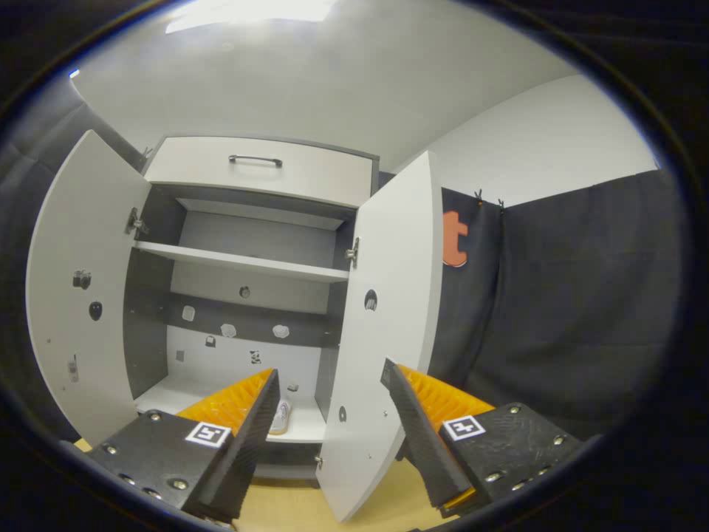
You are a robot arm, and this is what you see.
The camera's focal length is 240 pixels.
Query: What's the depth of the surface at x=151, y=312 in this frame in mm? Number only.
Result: 438
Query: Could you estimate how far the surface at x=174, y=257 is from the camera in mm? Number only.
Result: 461
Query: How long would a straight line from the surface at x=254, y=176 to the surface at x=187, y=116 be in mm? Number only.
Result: 2053
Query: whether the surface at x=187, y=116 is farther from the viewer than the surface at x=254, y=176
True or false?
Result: true
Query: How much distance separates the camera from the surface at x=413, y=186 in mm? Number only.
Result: 279
